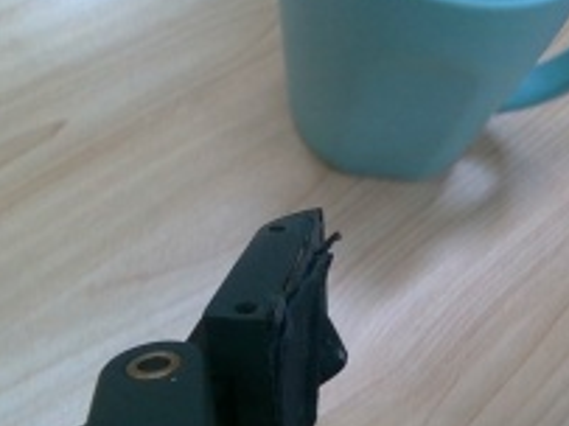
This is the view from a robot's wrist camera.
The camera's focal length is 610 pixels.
**Question:** i need the depth for the mug at pixel 430,46
It may not be in the frame, in which case answer "NOT_FOUND".
**Answer:** around 6.1 inches

**Question:** Estimate how far from the lens the surface at 46,175 is.
**Answer:** around 8.6 inches

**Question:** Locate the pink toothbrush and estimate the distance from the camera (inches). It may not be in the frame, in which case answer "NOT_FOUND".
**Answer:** NOT_FOUND

